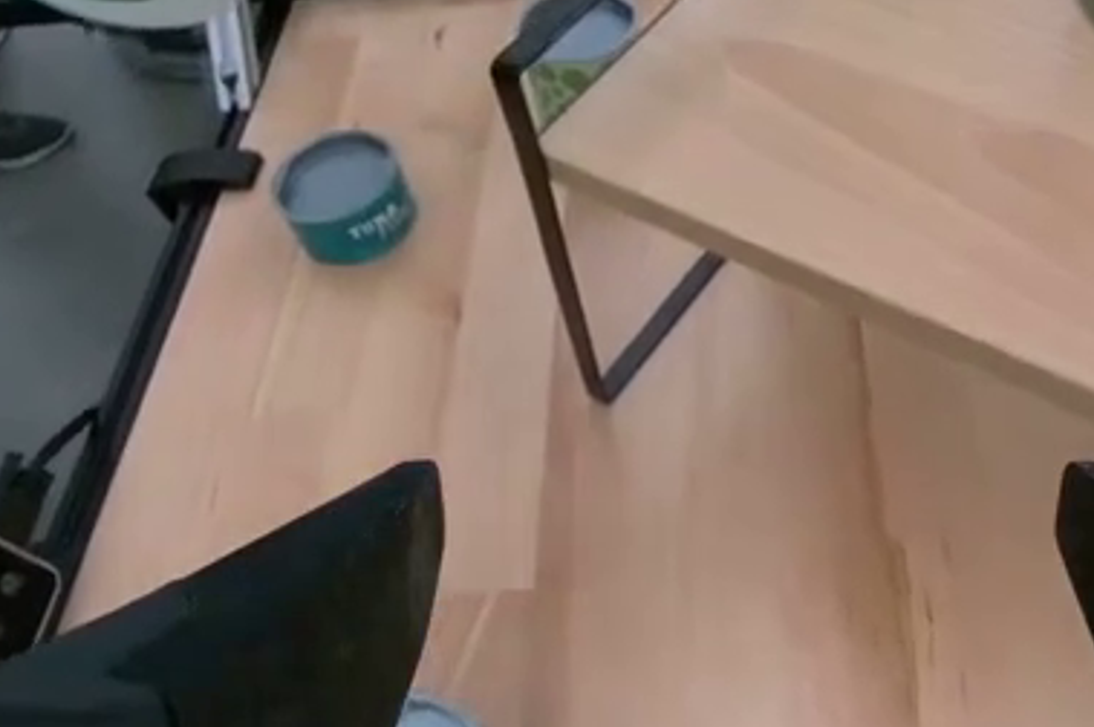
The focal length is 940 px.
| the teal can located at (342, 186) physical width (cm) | 5.8 |
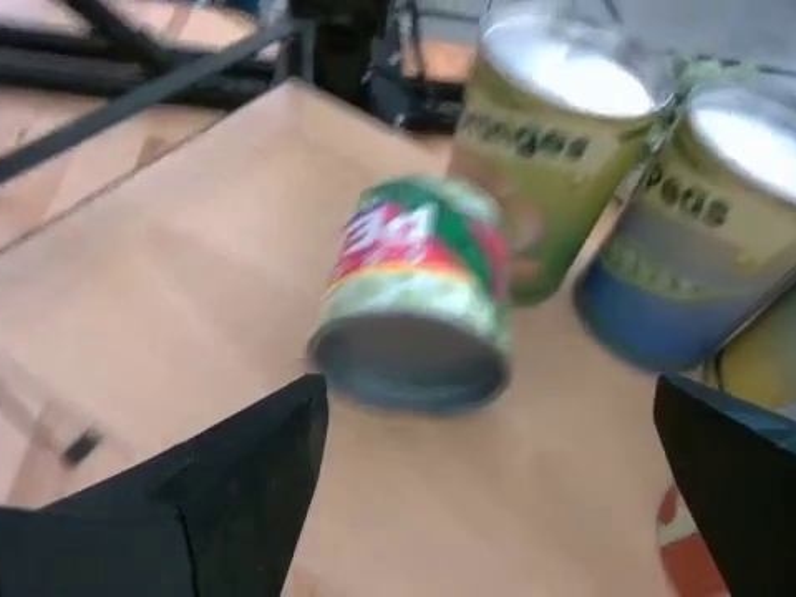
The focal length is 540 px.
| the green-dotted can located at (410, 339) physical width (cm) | 5.4 |
